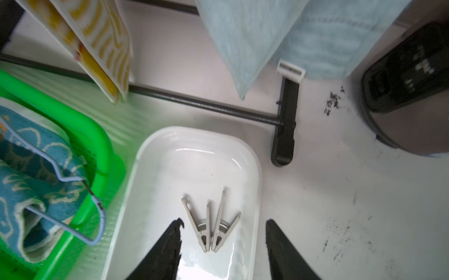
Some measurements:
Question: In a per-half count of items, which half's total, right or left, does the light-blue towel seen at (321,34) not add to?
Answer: left

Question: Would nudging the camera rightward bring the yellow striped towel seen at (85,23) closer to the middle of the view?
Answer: no

